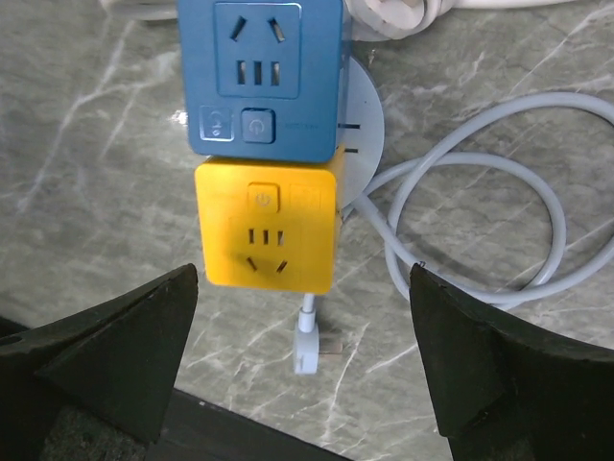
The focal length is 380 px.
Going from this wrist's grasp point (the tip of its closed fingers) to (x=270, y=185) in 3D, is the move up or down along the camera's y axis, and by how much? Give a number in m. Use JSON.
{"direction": "up", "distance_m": 0.036}

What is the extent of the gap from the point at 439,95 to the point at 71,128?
23.6 cm

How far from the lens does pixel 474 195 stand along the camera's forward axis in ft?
0.762

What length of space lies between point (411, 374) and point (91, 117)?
0.295 meters

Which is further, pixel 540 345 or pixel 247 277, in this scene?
pixel 247 277

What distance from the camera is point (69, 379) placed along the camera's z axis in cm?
7.4

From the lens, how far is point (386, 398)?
31.0 centimetres

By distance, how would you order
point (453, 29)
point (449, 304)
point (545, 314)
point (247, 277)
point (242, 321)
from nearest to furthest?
point (449, 304) → point (247, 277) → point (453, 29) → point (545, 314) → point (242, 321)

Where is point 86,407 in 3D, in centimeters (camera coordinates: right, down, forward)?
(-4.9, 3.8, 8.0)

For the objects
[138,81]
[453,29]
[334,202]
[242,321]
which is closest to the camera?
[334,202]

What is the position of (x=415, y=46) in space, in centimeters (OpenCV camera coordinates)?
(5.5, -9.9, 20.3)

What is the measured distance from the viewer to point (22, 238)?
0.293 m

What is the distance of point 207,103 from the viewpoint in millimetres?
143

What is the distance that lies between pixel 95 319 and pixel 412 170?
18.3cm

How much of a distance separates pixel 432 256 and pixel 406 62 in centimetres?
12.3

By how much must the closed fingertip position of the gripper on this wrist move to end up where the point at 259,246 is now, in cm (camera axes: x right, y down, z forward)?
(-1.9, -1.1, 1.7)

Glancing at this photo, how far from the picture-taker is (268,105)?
0.140 metres

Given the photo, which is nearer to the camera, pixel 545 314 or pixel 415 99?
pixel 415 99

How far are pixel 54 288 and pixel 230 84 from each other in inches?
10.73

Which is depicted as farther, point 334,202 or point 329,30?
point 334,202

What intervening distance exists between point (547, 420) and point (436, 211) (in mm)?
188

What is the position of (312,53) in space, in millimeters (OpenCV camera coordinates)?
(-1, -61, 131)

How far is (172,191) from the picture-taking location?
0.848 feet

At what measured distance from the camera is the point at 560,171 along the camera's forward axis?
0.220m

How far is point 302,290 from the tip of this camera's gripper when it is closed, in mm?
26

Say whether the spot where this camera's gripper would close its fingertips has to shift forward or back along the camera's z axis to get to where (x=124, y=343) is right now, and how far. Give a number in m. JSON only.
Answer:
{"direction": "back", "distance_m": 0.054}

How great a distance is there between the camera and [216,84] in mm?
140
